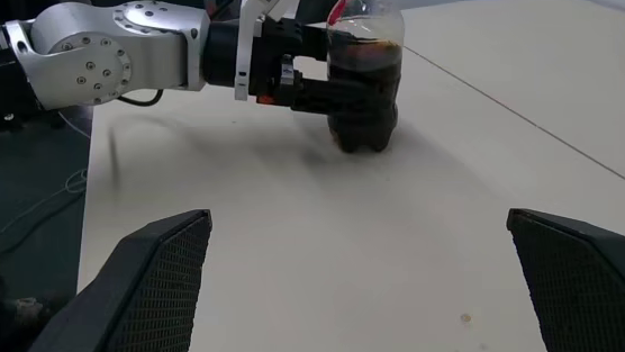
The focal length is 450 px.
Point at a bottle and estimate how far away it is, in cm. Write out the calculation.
Position in the image: (367, 28)
Opposite edges: (328, 46), (401, 46)
Size in the image = 401 - 328 = 73 px
Real size ≈ 5.4 cm
Distance = focal length × real size / size in the image = 450 × 5.4 / 73 = 33.3 cm
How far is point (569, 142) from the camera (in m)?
0.372
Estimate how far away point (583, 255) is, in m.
0.076
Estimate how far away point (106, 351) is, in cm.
5.7
